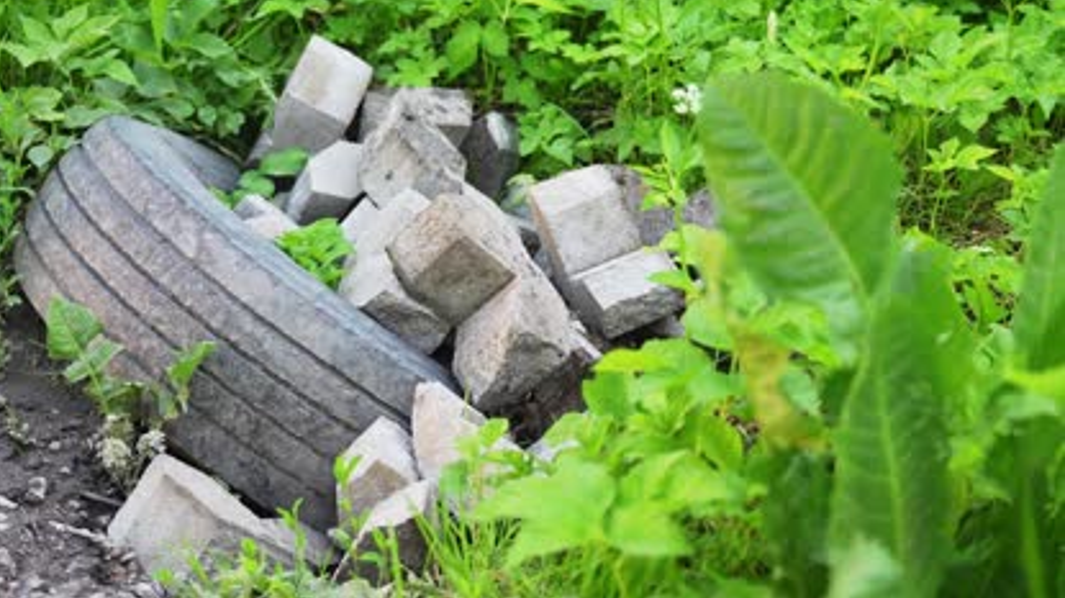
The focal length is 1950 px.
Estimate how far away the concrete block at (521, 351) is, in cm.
359.2
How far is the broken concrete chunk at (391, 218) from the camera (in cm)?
395.1
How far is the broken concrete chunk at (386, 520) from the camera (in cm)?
324.6
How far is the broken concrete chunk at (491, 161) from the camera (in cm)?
431.2
